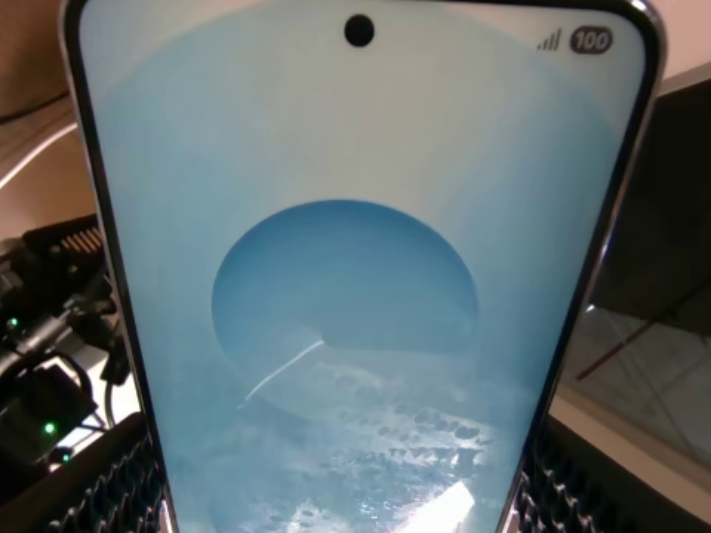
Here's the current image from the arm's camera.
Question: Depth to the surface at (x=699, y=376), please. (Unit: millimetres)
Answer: 1650 mm

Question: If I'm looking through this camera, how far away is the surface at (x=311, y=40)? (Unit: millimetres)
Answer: 56 mm

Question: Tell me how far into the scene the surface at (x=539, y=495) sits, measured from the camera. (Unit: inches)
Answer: 3.4 in

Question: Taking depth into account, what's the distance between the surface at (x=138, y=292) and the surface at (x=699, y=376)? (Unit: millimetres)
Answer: 2023 mm

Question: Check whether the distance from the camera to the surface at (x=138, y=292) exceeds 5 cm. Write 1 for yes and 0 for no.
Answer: 1

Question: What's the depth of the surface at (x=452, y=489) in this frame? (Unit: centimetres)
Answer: 9.1 cm

